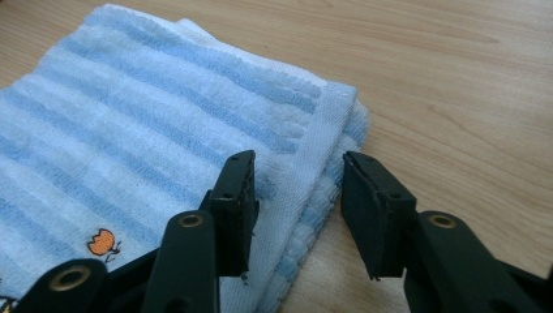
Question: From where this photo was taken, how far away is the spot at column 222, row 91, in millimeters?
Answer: 121 mm

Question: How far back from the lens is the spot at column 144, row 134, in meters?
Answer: 0.114 m

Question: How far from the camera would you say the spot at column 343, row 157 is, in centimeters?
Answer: 10.0 cm

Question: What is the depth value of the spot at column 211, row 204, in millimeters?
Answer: 65 mm

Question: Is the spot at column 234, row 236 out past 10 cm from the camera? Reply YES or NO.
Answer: NO

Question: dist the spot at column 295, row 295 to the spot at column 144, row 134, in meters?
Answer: 0.084 m

